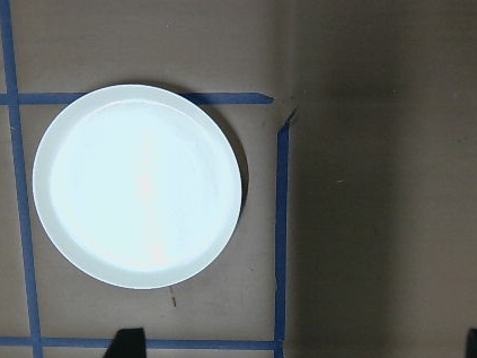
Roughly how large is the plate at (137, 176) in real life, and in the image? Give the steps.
Actual size ≈ 18.2 cm
Edges: (33, 186), (240, 186)
Size in the image = 240 − 33 = 207 px
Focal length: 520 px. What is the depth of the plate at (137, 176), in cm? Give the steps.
Distance = focal length × actual size ÷ size in the image = 520 × 18.2 ÷ 207 = 45.7 cm
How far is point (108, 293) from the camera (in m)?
0.49
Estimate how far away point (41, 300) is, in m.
0.50
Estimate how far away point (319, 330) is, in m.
0.49
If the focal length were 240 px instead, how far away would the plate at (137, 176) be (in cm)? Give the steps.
Distance = focal length × actual size ÷ size in the image = 240 × 18.2 ÷ 207 = 21.1 cm
